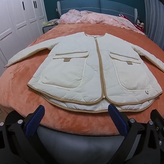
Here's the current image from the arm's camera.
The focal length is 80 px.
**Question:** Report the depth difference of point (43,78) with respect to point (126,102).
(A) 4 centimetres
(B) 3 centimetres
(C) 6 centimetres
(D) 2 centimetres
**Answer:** (C) 6 centimetres

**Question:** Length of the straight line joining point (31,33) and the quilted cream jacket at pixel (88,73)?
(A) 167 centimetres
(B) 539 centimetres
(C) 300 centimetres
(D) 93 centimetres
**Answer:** (A) 167 centimetres

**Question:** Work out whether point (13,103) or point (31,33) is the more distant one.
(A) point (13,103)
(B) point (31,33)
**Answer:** (B) point (31,33)

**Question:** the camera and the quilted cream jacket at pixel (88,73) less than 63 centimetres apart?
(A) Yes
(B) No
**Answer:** (A) Yes

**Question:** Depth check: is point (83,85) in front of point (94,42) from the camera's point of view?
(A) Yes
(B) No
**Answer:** (A) Yes

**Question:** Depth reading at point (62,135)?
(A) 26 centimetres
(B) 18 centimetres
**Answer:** (B) 18 centimetres

